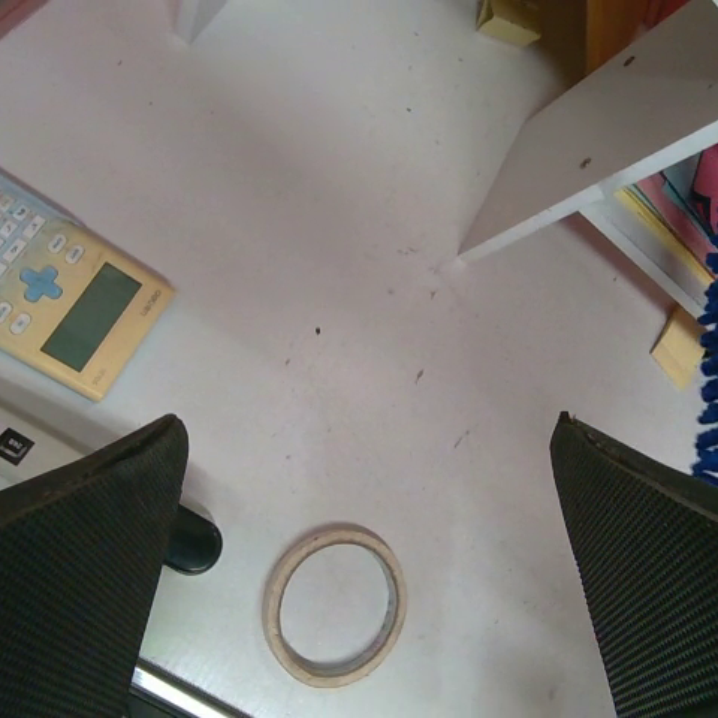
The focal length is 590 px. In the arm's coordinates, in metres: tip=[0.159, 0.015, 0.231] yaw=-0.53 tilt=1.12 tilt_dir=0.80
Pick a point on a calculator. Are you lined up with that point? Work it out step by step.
Calculator: at (0, 265)
Going straight down, the gripper lands at: (200, 451)
Gap right in the picture ≈ -0.110 m
Gap up in the picture ≈ 0.093 m
Picture right, in the arm's axes = (cos(yaw), sin(yaw)) = (cos(-0.53), sin(-0.53)) = (0.863, -0.506)
Picture up, in the arm's axes = (-sin(yaw), cos(yaw)) = (0.506, 0.863)
Move = gap right × picture right + gap up × picture up = -0.110 × (0.863, -0.506) + 0.093 × (0.506, 0.863) = (-0.048, 0.136) m
Goal = tip + move = (0.159, 0.015) + (-0.048, 0.136) = (0.111, 0.151) m
Length of the move = √((-0.048)² + 0.136²) = 0.144 m
Lined up (within 0.02 m)? 0.144 ≥ 0.02, so no
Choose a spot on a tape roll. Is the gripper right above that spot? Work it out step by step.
Tape roll: at (316, 673)
Going straight down, the gripper lands at: (200, 451)
Gap right in the picture ≈ 0.075 m
Gap up in the picture ≈ -0.132 m
Picture right, in the arm's axes = (cos(yaw), sin(yaw)) = (cos(-0.53), sin(-0.53)) = (0.863, -0.506)
Picture up, in the arm's axes = (-sin(yaw), cos(yaw)) = (0.506, 0.863)
Move = gap right × picture right + gap up × picture up = 0.075 × (0.863, -0.506) + (-0.132) × (0.506, 0.863) = (-0.002, -0.152) m
Goal = tip + move = (0.159, 0.015) + (-0.002, -0.152) = (0.157, -0.137) m
Length of the move = √((-0.002)² + (-0.152)²) = 0.152 m
Lined up (within 0.02 m)? 0.152 ≥ 0.02, so no
